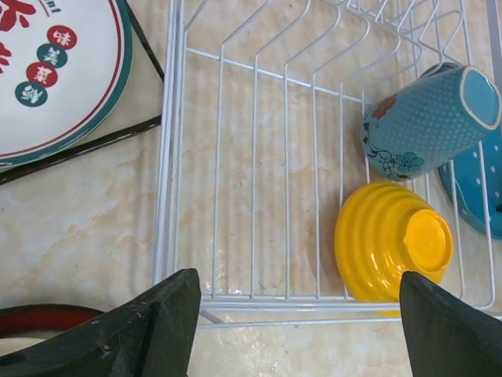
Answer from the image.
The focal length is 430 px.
### Should someone behind the camera, looking the same way, grab the yellow bowl located at 393,237 with their right or left hand if they want to reach across their body? Format: JSON
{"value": "left"}

### To slide the blue-grey ceramic mug away from the centre of the photo, which side of it should I push, right or left? Format: JSON
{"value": "left"}

### Turning the picture 90 degrees clockwise into portrait, which half would hold the blue-grey ceramic mug, the bottom or top? Format: JSON
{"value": "bottom"}

### If you stood in front of the camera facing into its lens, which hand would be on the side of the yellow bowl located at 393,237: left or right? Format: JSON
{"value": "left"}

